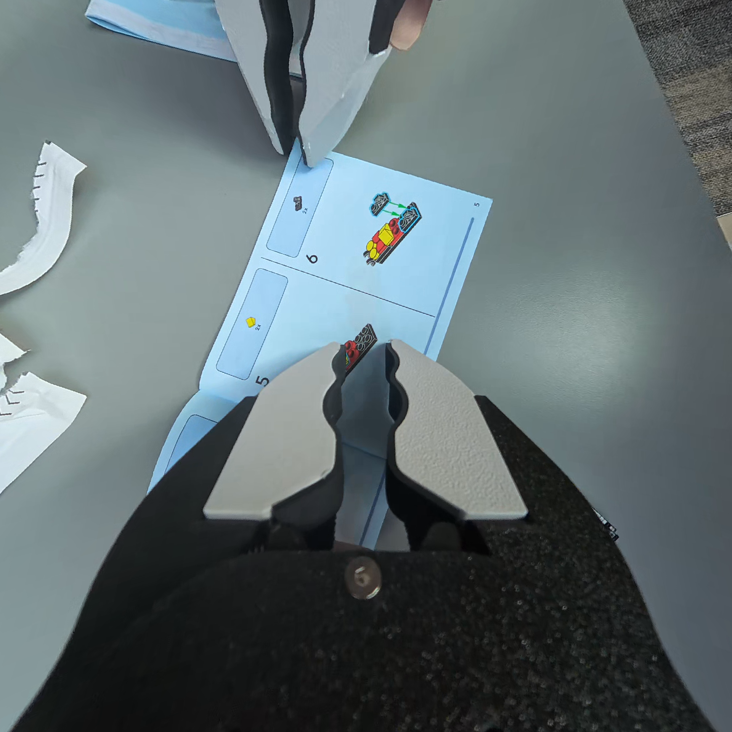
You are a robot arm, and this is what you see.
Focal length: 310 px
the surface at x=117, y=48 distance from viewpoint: 166 millimetres
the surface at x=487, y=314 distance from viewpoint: 147 millimetres
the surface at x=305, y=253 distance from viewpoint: 153 millimetres
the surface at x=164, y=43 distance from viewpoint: 164 millimetres
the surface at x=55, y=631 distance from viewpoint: 144 millimetres
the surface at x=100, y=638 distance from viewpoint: 46 millimetres
